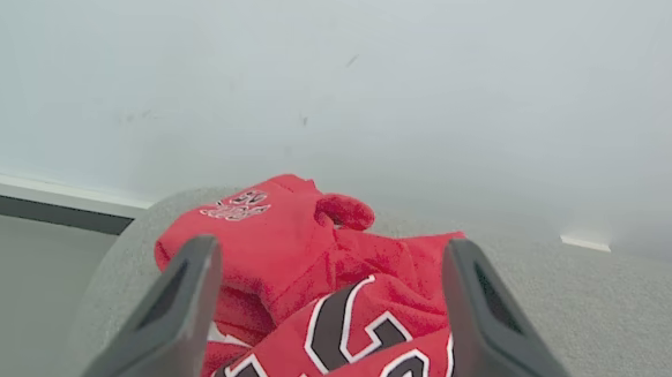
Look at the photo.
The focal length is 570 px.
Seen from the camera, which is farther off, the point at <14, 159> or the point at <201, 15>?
the point at <14, 159>
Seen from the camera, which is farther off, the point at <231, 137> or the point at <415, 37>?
the point at <231, 137>
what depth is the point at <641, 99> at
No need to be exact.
roughly 0.56 metres
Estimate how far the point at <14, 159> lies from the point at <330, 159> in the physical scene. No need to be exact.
roughly 0.38 metres
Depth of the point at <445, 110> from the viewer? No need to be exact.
roughly 0.58 metres
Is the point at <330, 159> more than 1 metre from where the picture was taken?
no
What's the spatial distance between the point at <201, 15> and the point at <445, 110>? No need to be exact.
roughly 0.25 metres
